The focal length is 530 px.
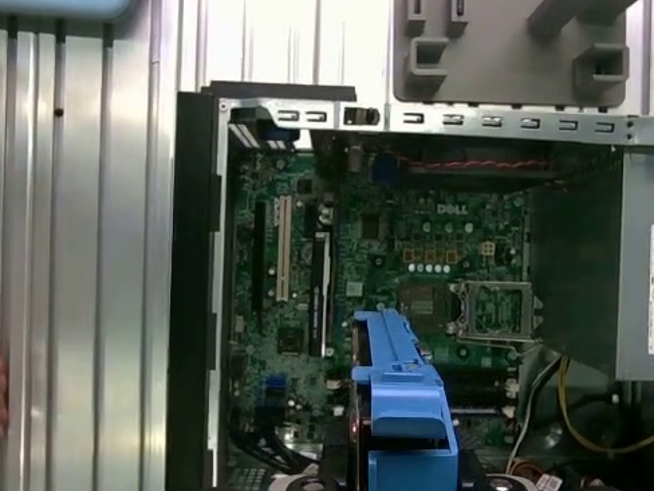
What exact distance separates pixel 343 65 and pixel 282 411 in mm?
300

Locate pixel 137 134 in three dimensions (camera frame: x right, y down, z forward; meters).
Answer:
(-0.163, -0.096, 0.470)

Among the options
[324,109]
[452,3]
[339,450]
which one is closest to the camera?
[339,450]

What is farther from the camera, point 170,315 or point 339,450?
point 170,315

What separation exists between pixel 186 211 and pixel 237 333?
0.589 feet

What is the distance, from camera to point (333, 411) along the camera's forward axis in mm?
439

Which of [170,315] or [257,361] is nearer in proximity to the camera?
[170,315]

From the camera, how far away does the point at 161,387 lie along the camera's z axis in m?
0.47

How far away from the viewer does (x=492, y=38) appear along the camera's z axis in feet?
1.50

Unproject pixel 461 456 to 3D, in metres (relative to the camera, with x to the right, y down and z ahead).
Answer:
(0.035, 0.055, 0.136)

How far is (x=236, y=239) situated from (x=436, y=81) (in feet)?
0.69

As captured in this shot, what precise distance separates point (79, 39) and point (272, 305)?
283mm

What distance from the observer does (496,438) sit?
17.61 inches

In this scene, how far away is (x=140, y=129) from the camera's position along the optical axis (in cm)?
47.0

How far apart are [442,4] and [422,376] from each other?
15.73 inches

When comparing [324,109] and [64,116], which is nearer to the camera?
[324,109]

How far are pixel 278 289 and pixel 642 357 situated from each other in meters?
0.26

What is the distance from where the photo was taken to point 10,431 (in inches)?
18.53

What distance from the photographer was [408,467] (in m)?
0.12

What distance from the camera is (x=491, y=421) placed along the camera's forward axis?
0.44 metres

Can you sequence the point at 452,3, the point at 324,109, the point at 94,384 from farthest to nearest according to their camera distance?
the point at 94,384, the point at 452,3, the point at 324,109

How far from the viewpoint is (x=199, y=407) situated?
0.958 ft

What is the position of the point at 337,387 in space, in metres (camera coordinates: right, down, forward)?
(0.009, 0.115, 0.433)
